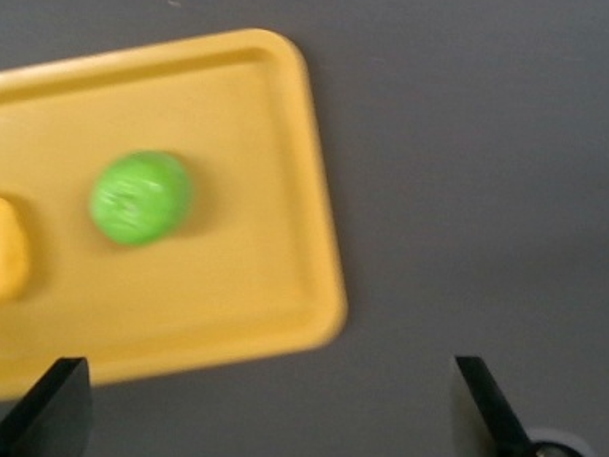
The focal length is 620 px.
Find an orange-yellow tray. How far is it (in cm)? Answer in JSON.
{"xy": [237, 286], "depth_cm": 52.9}
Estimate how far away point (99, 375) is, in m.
0.515
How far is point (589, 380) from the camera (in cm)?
55.7
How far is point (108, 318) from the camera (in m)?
0.529
